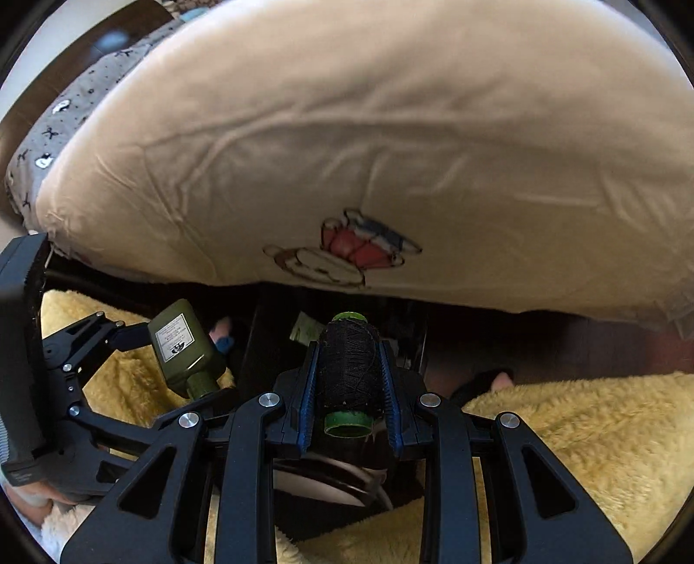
real distance pixel column 293, row 418 to pixel column 338, row 172 (metres) = 0.092
real distance pixel column 465, row 215 to pixel column 161, row 182 (metres) = 0.168
real distance pixel column 153, row 238 to pixel column 217, row 76 (metres) = 0.166
camera-to-pixel column 217, row 76 distance (metres) = 0.077
